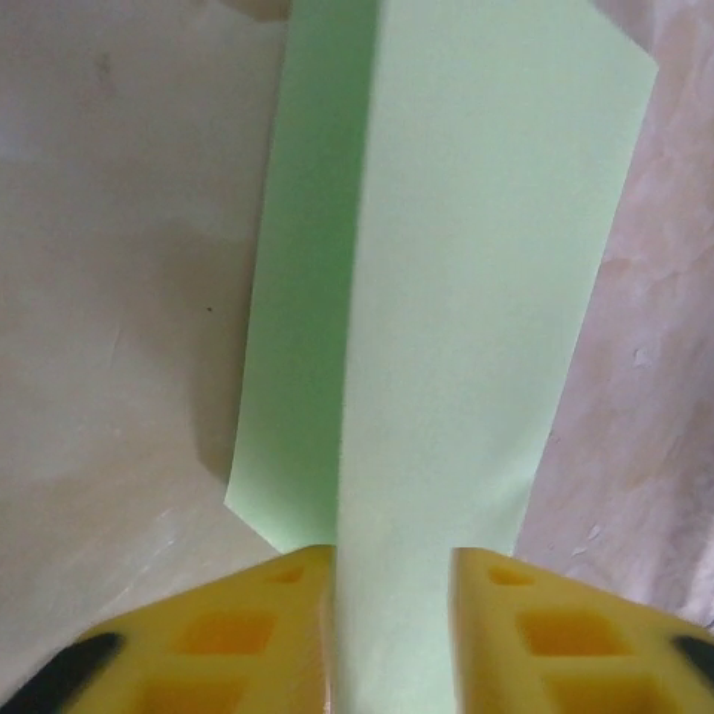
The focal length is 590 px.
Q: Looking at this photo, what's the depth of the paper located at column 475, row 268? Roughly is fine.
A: 5 in
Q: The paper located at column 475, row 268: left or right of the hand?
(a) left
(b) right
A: b
